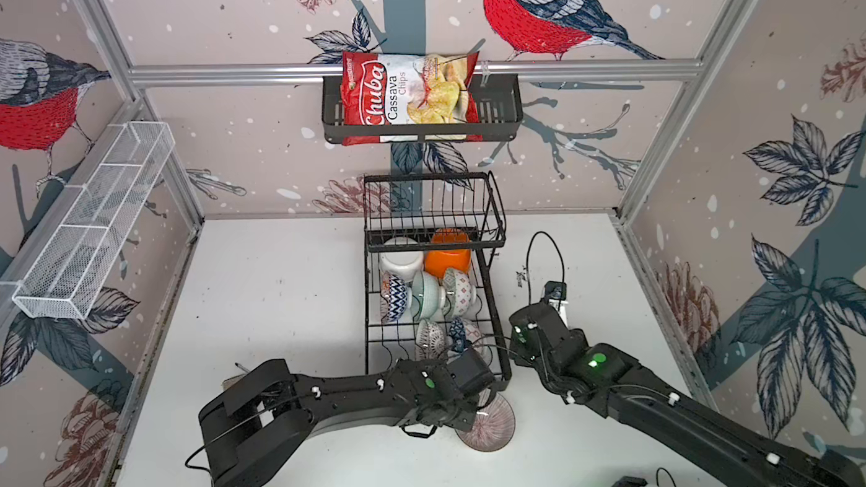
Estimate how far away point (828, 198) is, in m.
0.68
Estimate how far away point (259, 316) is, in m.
1.04
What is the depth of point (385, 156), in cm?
114.9
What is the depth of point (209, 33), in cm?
90.3
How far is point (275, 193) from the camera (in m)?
1.23
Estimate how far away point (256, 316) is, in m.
1.04
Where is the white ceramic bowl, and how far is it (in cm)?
(402, 257), 104.0 cm
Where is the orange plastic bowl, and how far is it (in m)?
(436, 262), 1.036 m
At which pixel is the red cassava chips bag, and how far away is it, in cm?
(377, 90), 89.6 cm
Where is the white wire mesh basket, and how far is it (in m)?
(68, 274), 0.717 m
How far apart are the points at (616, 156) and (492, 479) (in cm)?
83.1
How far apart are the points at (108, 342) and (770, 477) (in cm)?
103.1
